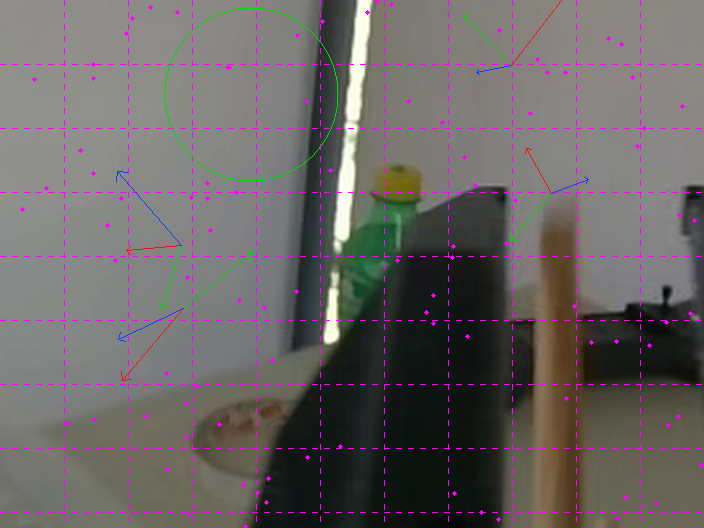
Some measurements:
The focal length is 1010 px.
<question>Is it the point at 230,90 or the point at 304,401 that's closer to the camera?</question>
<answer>point at 304,401</answer>
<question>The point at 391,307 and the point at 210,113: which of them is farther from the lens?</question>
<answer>point at 210,113</answer>
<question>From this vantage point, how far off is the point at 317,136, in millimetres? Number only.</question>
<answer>949</answer>
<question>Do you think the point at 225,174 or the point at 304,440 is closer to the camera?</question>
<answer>point at 304,440</answer>
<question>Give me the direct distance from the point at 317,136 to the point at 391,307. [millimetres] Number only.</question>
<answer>883</answer>
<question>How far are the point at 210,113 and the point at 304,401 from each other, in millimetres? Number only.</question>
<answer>842</answer>
